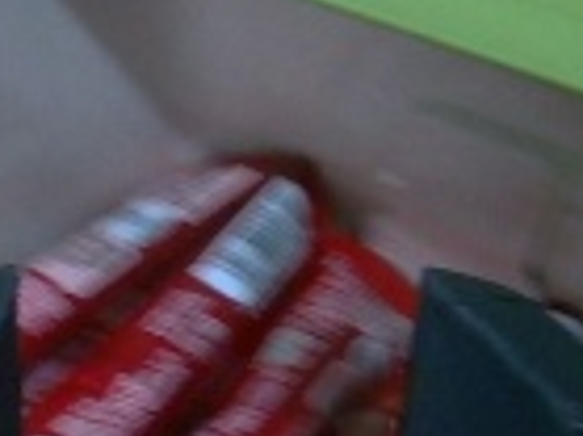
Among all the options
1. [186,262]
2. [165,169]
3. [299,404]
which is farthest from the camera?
[165,169]

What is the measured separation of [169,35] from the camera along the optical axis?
16.3 cm

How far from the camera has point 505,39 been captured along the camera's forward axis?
3.97 inches

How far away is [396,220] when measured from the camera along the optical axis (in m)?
0.187

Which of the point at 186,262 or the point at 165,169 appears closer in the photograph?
the point at 186,262

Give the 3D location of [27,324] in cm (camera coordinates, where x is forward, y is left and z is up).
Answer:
(14.0, 4.2, -1.7)

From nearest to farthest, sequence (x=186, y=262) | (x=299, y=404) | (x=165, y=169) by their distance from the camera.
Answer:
(x=299, y=404), (x=186, y=262), (x=165, y=169)

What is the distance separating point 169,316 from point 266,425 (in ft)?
0.106

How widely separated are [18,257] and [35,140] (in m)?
0.024

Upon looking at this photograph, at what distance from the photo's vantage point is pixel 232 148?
19.4cm

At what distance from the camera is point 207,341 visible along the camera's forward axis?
152 millimetres

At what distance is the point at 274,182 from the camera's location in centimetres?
18.6

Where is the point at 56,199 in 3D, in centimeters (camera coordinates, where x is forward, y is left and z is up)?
(16.5, 4.4, 0.4)

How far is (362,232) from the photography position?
0.193 metres

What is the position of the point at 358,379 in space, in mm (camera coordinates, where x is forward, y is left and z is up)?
(155, -11, -27)

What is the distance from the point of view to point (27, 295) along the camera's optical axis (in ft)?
0.469

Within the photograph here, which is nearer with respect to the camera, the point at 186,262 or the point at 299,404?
the point at 299,404

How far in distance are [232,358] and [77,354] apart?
0.026 m

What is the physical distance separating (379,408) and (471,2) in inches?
3.05

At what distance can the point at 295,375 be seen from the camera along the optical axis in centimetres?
14.4

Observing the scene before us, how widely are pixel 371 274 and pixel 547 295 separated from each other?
3.2 centimetres

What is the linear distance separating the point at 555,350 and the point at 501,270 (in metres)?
0.101
